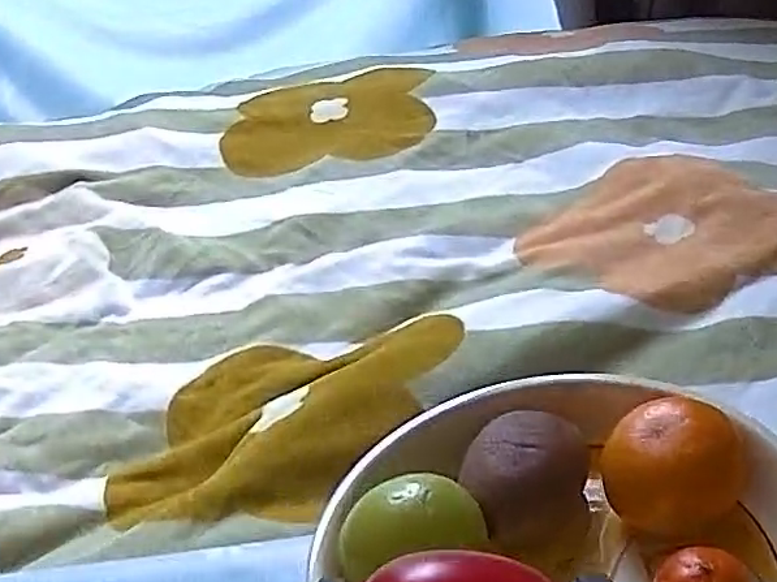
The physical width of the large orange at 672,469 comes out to 6cm.
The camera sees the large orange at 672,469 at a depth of 36cm.
